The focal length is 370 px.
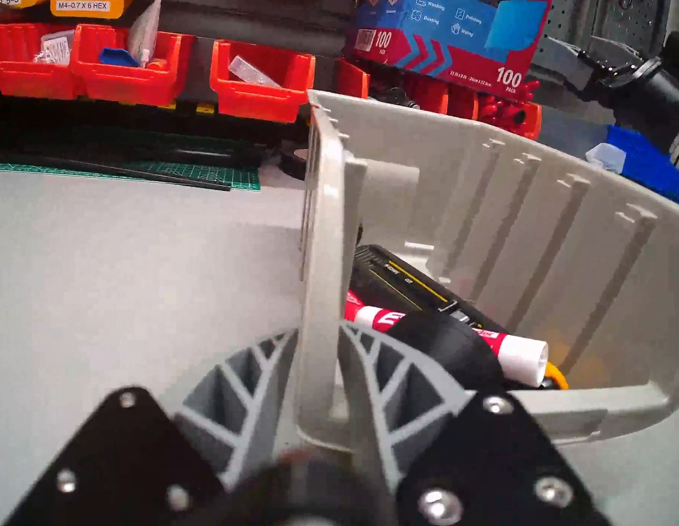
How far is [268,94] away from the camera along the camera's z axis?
0.351m

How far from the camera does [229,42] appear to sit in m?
0.434

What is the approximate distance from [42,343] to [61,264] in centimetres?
7.8

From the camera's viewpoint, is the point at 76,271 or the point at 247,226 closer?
the point at 76,271

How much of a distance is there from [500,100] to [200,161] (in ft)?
1.255

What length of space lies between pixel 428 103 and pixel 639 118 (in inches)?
8.55

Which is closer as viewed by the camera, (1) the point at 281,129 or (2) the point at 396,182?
(2) the point at 396,182

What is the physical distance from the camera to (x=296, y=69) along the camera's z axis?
391 millimetres

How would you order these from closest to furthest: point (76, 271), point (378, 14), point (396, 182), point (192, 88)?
point (76, 271), point (396, 182), point (378, 14), point (192, 88)

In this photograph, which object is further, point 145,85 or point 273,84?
point 273,84

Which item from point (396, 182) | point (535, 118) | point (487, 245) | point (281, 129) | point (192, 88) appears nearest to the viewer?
point (487, 245)

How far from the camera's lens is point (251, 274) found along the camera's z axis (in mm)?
258

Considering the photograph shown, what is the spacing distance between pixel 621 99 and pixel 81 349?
46.7 centimetres

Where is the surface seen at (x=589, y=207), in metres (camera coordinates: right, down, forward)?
(0.133, -0.028, 0.185)

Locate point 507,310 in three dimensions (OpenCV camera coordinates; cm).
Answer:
(10.8, 3.1, 23.5)

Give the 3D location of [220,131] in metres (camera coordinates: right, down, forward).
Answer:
(-0.197, -0.218, 0.577)

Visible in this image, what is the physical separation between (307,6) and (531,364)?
20.58 inches

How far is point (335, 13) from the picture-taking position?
478mm

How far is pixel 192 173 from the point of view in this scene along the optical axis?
41.8 cm

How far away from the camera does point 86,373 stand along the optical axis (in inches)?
6.14

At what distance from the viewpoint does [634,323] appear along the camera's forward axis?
0.155 m

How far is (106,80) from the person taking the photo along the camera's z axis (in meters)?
0.307

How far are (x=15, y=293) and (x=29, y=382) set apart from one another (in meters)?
0.076
